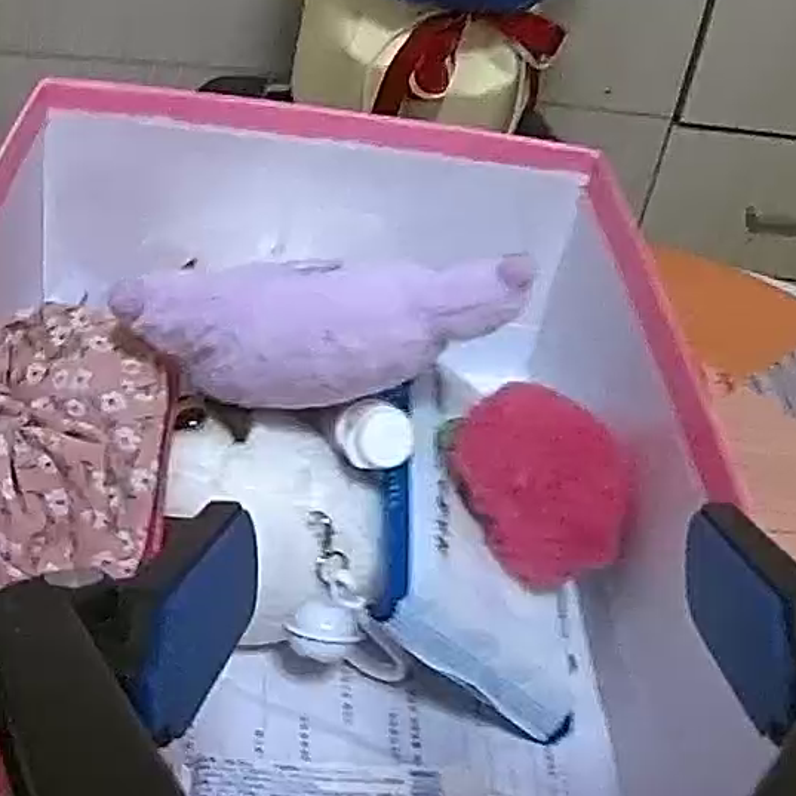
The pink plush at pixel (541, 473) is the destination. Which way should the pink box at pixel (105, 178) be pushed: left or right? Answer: right
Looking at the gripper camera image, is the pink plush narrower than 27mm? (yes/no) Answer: no
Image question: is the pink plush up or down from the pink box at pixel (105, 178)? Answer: down
